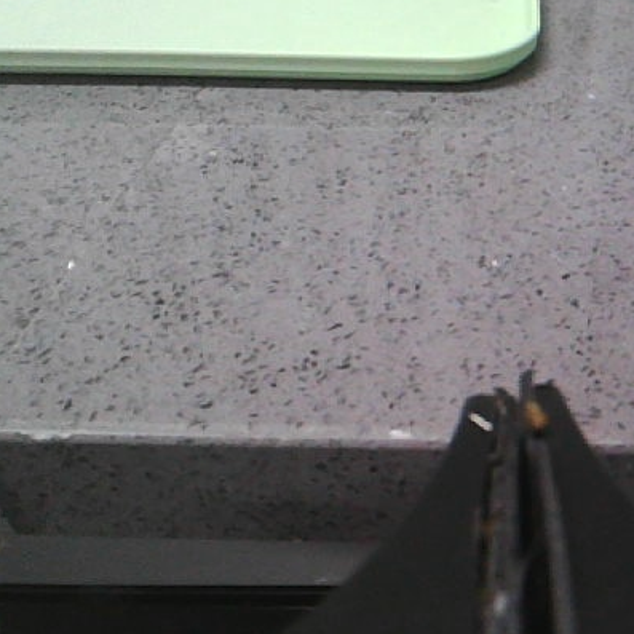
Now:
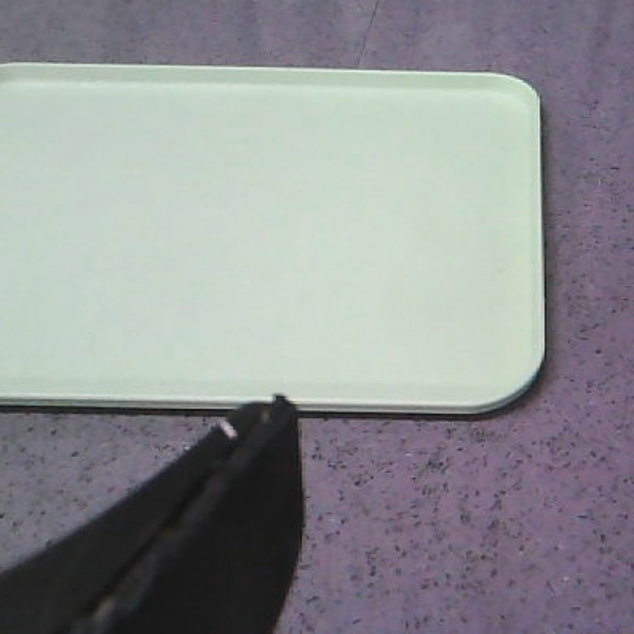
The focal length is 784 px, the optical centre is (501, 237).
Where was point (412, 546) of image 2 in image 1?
[389, 168]
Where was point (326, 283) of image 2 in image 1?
[303, 7]
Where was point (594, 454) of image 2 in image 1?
[596, 112]
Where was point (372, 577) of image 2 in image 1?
[342, 186]
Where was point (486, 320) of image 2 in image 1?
[476, 29]
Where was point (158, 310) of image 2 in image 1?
[118, 20]
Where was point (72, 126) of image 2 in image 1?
out of view
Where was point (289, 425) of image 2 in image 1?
on the gripper
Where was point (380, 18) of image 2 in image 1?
out of view
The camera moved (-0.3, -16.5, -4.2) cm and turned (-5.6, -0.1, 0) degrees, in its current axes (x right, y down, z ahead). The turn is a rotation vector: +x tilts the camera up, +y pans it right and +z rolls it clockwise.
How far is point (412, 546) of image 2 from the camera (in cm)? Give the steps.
In image 1: (389, 168)
Lens distortion: small
Corrected for the turn = (389, 168) rotated by (5.6, 0.1, 0) degrees = (389, 90)
Parallax in y = 90 - 546 = -456 px
Pixels from centre = 90 - 237 = -147 px
Depth = (focal length * move down - pixels from centre * move ahead) / parallax = (784 * (-16.5) - (-147) * (-4.2)) / (-456) = (-12936 - 617.4) / (-456) = -13553.4 / (-456) = 29.7 cm
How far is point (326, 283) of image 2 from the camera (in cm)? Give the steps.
In image 1: (303, 7)
Lens distortion: small
Corrected for the turn = (303, 7) rotated by (5.6, 0.1, 0) degrees = (298, -79)
Parallax in y = -79 - 283 = -362 px
Pixels from centre = -79 - 237 = -316 px
Depth = (focal length * move down - pixels from centre * move ahead) / parallax = (784 * (-16.5) - (-316) * (-4.2)) / (-362) = (-12936 - 1327.2) / (-362) = -14263.2 / (-362) = 39.4 cm
